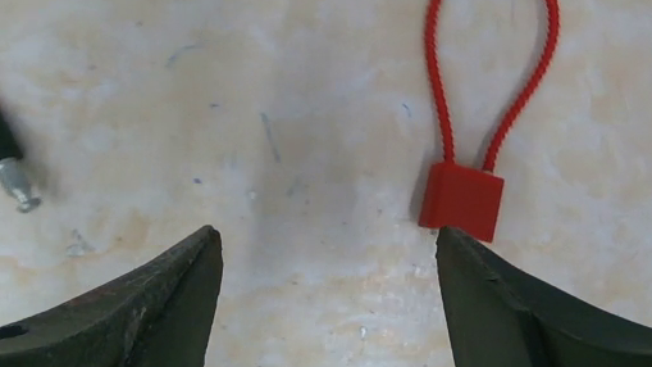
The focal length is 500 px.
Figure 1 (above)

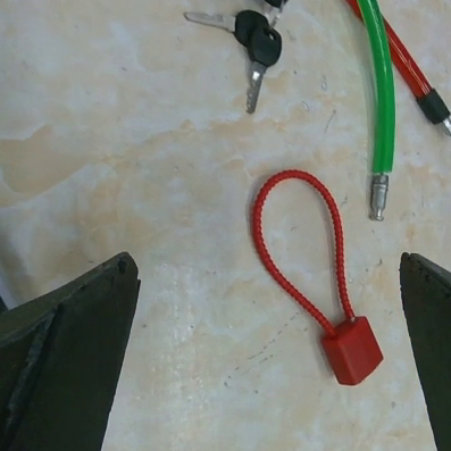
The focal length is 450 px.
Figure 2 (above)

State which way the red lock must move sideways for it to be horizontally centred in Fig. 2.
Left.
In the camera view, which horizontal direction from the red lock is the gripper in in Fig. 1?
Left.
